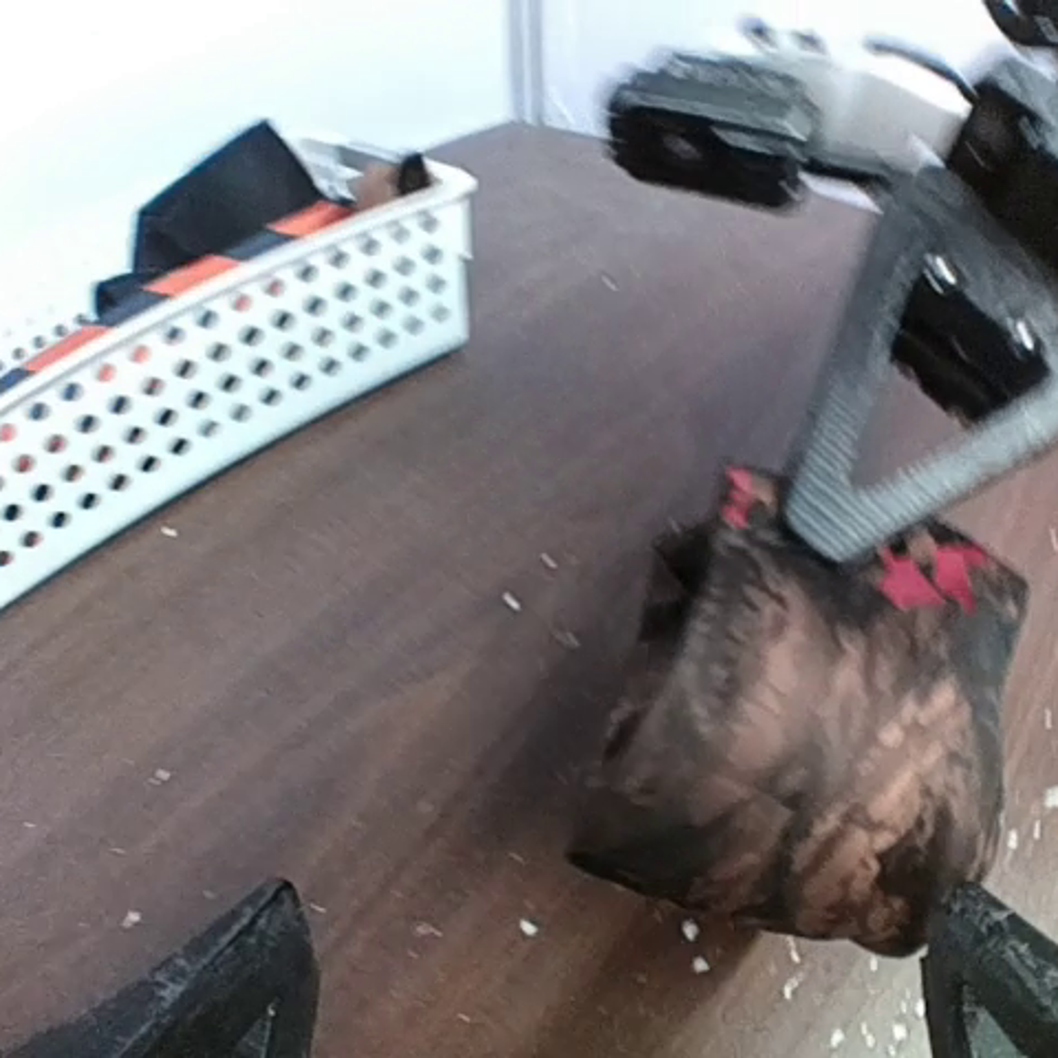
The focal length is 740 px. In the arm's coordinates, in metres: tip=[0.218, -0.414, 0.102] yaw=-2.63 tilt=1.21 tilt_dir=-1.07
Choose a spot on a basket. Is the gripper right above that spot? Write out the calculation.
Basket: at (311, 325)
Spot straight below the gripper: (611, 1027)
Error right in the image: about -0.127 m
Error up in the image: about 0.237 m
Image right, in the arm's axes = (cos(yaw), sin(yaw)) = (cos(-2.63), sin(-2.63)) = (-0.872, -0.490)
Image up, in the arm's axes = (-sin(yaw), cos(yaw)) = (0.490, -0.872)
Move = error right * image right + error up * image up = -0.127 * (-0.872, -0.490) + 0.237 * (0.490, -0.872) = (0.227, -0.144) m
Goal = tip + move = (0.218, -0.414) + (0.227, -0.144) = (0.445, -0.558) m
Distance to move = sqrt(0.227^2 + (-0.144)^2) = 0.269 m
Lined up (within 0.02 m)? 0.269 >= 0.02, so no
